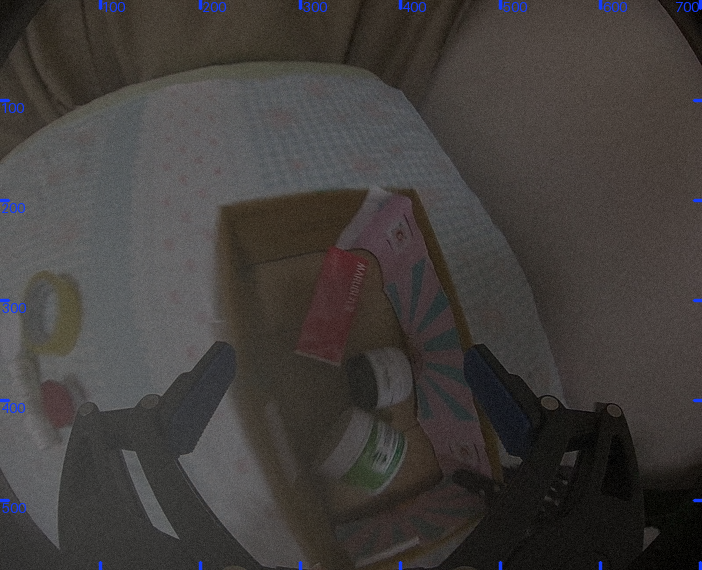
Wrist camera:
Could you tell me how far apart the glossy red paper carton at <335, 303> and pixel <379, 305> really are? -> 7.3cm.
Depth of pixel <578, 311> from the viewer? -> 41.0cm.
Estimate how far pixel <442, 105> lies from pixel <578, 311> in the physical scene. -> 61.3cm.
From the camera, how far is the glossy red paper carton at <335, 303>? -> 24.8cm.
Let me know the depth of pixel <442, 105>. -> 60.6cm.
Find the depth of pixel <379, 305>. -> 30.4cm.
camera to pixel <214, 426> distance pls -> 21.2cm.
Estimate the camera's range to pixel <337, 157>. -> 37.7cm.
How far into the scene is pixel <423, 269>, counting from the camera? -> 24.3cm.
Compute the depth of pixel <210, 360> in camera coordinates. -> 8.6cm.
